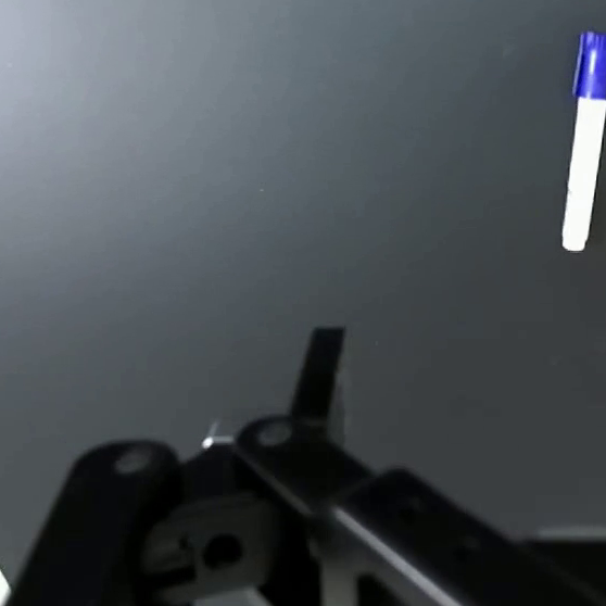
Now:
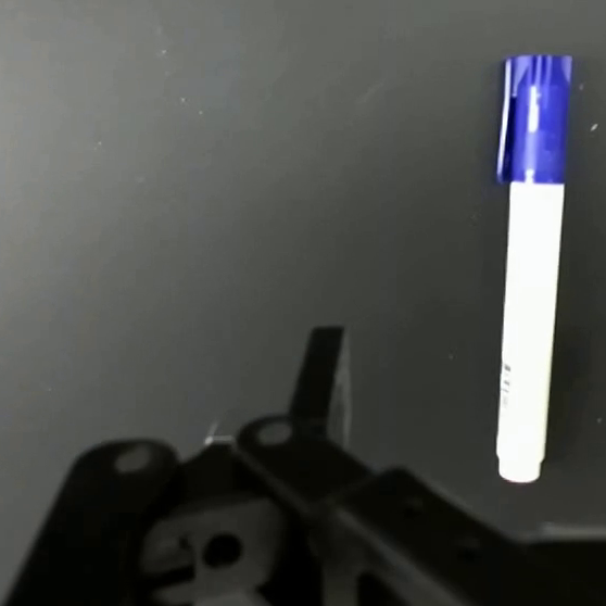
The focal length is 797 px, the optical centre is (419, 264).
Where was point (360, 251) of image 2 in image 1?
[499, 130]
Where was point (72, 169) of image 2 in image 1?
[359, 84]
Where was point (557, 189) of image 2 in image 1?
[603, 103]
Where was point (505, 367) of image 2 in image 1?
[568, 192]
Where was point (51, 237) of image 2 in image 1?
[347, 117]
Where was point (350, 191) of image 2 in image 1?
[496, 99]
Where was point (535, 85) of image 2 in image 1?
[595, 49]
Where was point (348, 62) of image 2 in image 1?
[499, 32]
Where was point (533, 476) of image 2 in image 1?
[581, 249]
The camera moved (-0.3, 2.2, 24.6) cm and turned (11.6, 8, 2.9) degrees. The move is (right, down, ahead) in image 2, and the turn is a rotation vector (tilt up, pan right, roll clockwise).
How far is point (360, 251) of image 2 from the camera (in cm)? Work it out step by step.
Match in image 1: (499, 130)
Lens distortion: small
Corrected for the turn = (499, 130) rotated by (-11.6, -8, -2.9) degrees = (384, 292)
Disparity in y = 292 - 251 = 41 px
Pixels from centre = 292 - 264 = 28 px
Depth = (focal length × move down - pixels from centre × move ahead) / disparity = (797 × 2.2 - 28 × 24.6) / 41 = (1753.4 - 688.8) / 41 = 1064.6 / 41 = 26.0 cm
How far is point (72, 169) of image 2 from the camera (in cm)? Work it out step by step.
Match in image 1: (359, 84)
Lens distortion: small
Corrected for the turn = (359, 84) rotated by (-11.6, -8, -2.9) degrees = (243, 253)
Disparity in x = 243 - 72 = 171 px
Pixels from centre = 243 - 419 = -176 px
Depth = (focal length × move right - pixels from centre × move ahead) / disparity = (797 × (-0.3) - (-176) × 24.6) / 171 = (-239.1 - (-4329.6)) / 171 = 4090.5 / 171 = 23.9 cm
